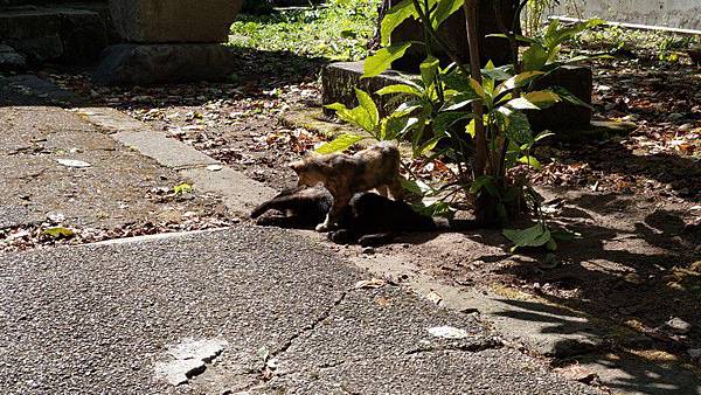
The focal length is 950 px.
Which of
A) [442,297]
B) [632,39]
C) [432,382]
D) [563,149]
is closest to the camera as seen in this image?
[432,382]

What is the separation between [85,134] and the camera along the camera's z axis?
6090 millimetres

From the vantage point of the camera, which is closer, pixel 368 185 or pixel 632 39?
pixel 368 185

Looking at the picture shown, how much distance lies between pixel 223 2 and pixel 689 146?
486 cm

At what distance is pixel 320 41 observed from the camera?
11258 mm

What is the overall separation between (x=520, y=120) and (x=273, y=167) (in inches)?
85.2

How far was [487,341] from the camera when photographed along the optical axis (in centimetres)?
287

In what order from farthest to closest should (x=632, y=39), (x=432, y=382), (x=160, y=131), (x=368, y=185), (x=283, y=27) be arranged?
(x=283, y=27) > (x=632, y=39) > (x=160, y=131) > (x=368, y=185) > (x=432, y=382)

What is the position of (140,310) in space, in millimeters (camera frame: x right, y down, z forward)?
(-692, 372, 3123)

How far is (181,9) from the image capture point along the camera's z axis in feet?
27.8

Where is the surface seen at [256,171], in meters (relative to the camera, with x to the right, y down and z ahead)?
(-0.53, -0.15, 5.32)

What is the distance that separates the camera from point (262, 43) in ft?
37.2

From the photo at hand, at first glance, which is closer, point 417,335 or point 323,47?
point 417,335

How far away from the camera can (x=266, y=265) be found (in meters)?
3.54

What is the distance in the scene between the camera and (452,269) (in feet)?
11.6

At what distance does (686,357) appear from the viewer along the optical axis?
2746 mm

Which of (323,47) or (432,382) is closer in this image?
(432,382)

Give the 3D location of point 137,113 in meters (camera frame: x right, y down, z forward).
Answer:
(-1.61, -0.63, 7.14)

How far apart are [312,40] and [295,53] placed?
1.10 meters

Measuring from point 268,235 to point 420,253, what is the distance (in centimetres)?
64

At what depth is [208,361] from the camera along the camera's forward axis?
2.76 metres

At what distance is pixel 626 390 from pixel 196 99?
578 centimetres

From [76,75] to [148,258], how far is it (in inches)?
234
